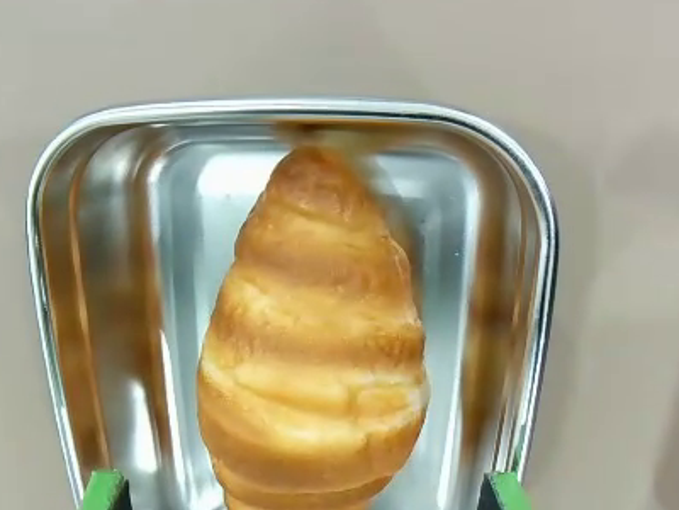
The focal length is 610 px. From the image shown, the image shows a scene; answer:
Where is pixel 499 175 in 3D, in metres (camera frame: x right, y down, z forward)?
(0.042, -0.021, 0.158)

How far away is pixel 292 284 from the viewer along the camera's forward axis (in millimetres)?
158

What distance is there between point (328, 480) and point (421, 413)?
33 mm

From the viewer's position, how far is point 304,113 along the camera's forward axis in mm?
131

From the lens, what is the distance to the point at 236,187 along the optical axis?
18.8cm

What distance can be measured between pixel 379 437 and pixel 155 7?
5.84 inches

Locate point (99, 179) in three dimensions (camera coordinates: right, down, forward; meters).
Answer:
(-0.067, -0.022, 0.164)

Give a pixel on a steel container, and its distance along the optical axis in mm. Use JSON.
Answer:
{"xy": [60, 407], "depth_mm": 156}

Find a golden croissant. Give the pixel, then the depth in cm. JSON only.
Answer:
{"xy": [313, 356], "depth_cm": 15.7}

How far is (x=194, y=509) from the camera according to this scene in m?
0.22

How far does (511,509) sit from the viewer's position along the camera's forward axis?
11.3 cm

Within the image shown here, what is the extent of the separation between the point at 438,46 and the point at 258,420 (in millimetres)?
118

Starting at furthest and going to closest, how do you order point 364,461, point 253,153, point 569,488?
1. point 569,488
2. point 253,153
3. point 364,461

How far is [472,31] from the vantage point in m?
0.17

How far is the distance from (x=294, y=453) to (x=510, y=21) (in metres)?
0.14

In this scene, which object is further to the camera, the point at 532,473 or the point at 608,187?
the point at 532,473

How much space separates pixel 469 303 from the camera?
0.607 ft

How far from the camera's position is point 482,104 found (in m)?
0.18
